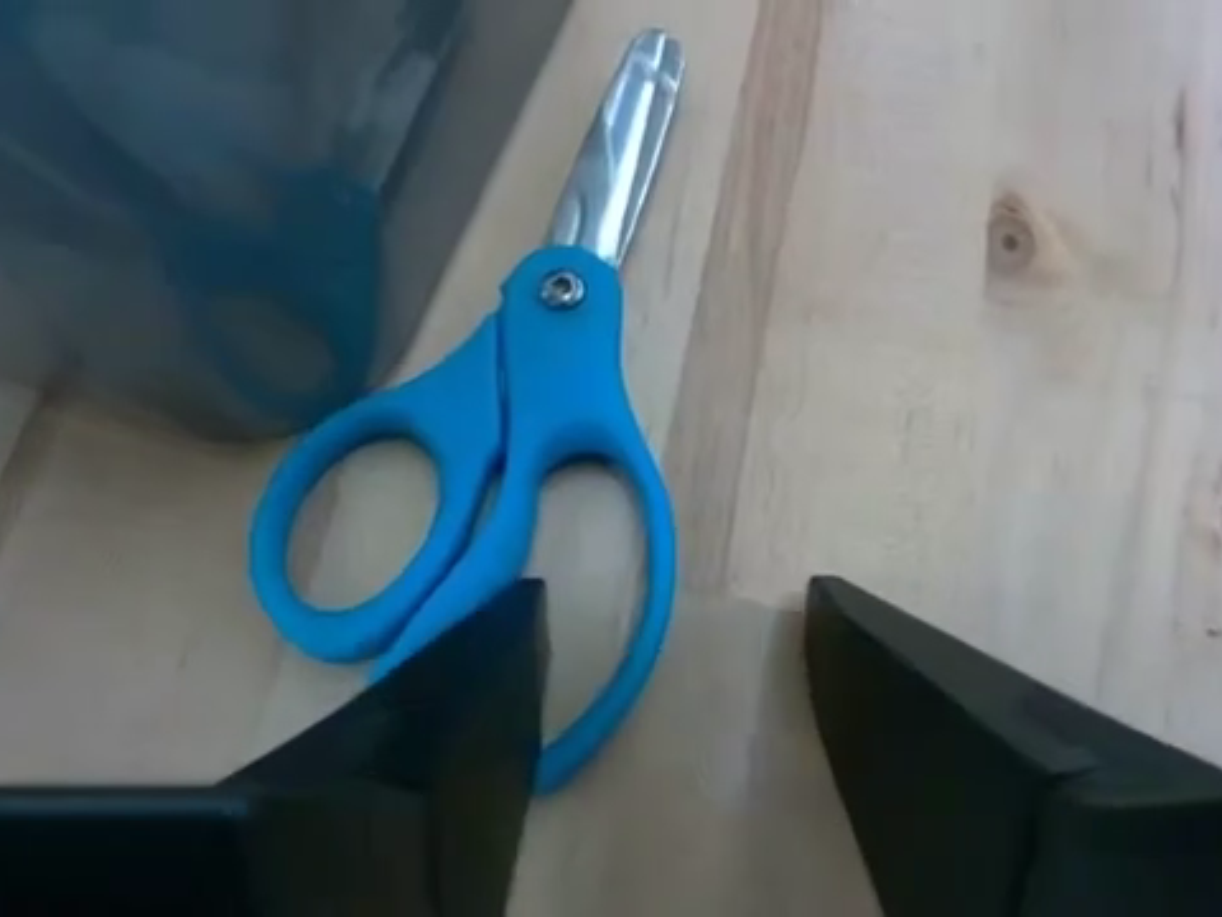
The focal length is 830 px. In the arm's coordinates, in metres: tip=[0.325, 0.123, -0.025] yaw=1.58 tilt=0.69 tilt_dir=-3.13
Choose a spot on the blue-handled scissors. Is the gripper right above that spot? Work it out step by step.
Blue-handled scissors: at (505, 485)
Going straight down, the gripper lands at: (681, 611)
Offset right in the image ≈ -0.022 m
Offset up in the image ≈ 0.014 m
Image right, in the arm's axes = (cos(yaw), sin(yaw)) = (cos(1.58), sin(1.58)) = (-0.009, 1.000)
Image up, in the arm's axes = (-sin(yaw), cos(yaw)) = (-1.000, -0.009)
Move = offset right × image right + offset up × image up = -0.022 × (-0.009, 1.000) + 0.014 × (-1.000, -0.009) = (-0.014, -0.022) m
Target = tip + move = (0.325, 0.123) + (-0.014, -0.022) = (0.311, 0.101) m
Length of the move = √((-0.014)² + (-0.022)²) = 0.026 m
Lined up (within 0.02 m)? 0.026 ≥ 0.02, so no
